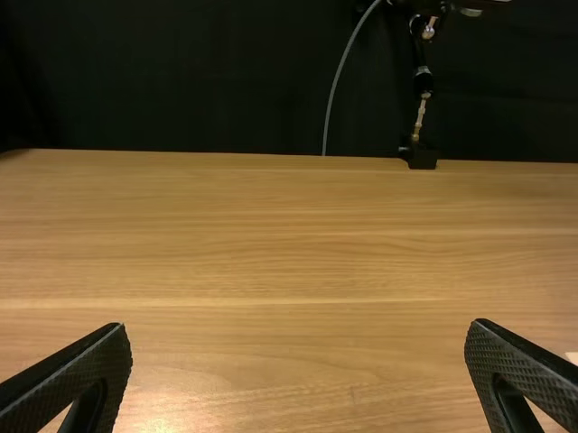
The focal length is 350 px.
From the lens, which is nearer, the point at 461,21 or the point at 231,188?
the point at 231,188

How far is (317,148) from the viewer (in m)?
0.679

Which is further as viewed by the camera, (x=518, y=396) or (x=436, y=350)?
(x=436, y=350)

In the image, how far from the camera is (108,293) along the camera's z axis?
0.307 m

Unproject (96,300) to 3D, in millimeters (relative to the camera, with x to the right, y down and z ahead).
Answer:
(-167, 74, 299)

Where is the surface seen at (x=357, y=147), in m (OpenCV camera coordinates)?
(0.126, -0.131, 0.686)

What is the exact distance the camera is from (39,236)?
0.372m

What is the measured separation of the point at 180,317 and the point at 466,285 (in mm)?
267

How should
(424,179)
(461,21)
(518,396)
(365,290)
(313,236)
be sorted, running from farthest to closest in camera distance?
(461,21), (424,179), (313,236), (365,290), (518,396)

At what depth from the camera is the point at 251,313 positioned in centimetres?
29.7

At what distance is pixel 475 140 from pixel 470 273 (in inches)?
17.70

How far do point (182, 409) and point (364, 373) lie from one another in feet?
0.411

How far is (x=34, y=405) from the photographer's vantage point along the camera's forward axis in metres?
0.056

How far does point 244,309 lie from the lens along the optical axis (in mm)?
299

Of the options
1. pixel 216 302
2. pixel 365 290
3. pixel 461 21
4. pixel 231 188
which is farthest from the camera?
pixel 461 21

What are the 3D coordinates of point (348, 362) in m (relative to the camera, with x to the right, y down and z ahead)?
(0.041, 0.109, 0.260)

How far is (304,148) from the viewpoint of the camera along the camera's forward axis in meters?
0.676

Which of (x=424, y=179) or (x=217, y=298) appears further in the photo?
(x=424, y=179)

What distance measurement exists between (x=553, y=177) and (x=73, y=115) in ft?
2.740

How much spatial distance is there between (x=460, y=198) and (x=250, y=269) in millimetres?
333

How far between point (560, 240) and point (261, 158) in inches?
17.05

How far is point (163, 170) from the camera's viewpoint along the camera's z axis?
532 mm

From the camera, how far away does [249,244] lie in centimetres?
38.1
